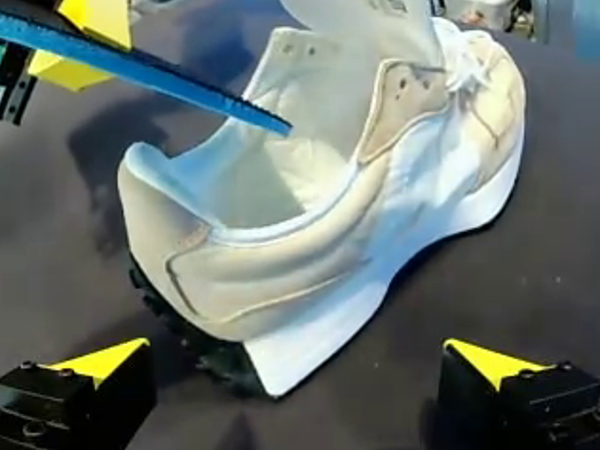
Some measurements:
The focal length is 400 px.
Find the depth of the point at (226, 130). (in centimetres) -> around 18.7 centimetres
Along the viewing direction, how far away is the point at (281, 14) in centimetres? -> around 57.7 centimetres
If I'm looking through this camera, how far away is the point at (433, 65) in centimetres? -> around 16.0 centimetres
